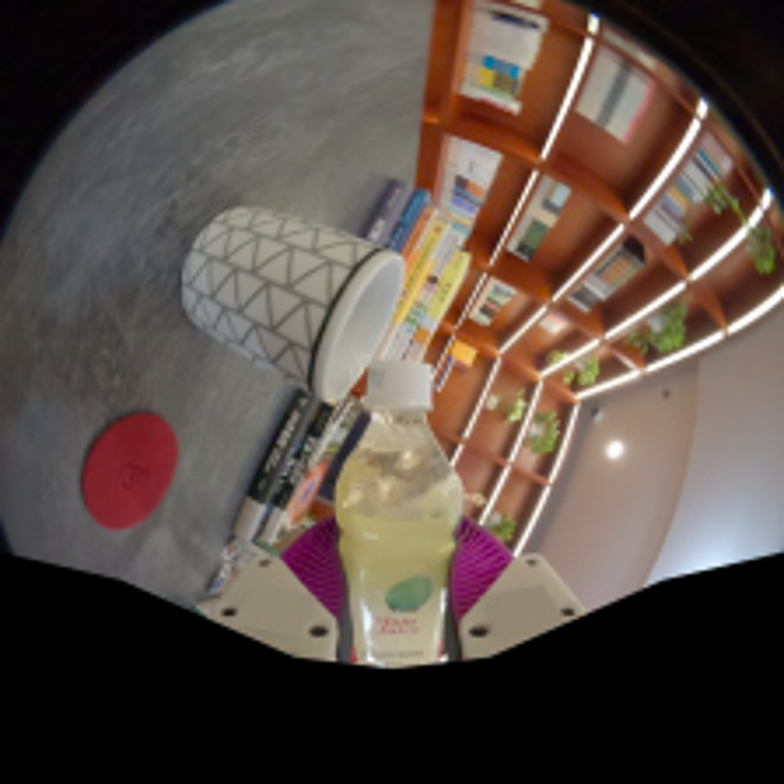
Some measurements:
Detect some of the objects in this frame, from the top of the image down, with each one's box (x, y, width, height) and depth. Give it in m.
1. book: [508, 175, 62, 87]; 1.080 m
2. book: [364, 178, 49, 67]; 0.282 m
3. book: [388, 189, 42, 63]; 0.300 m
4. book: [399, 203, 35, 67]; 0.323 m
5. white patterned cup: [182, 206, 224, 196]; 0.105 m
6. book: [392, 217, 56, 109]; 0.346 m
7. book: [469, 276, 49, 50]; 2.009 m
8. book: [248, 388, 64, 116]; 0.344 m
9. green potted plant: [504, 392, 24, 32]; 2.358 m
10. book: [256, 399, 76, 143]; 0.368 m
11. green potted plant: [528, 413, 32, 42]; 2.286 m
12. green potted plant: [486, 511, 32, 31]; 2.159 m

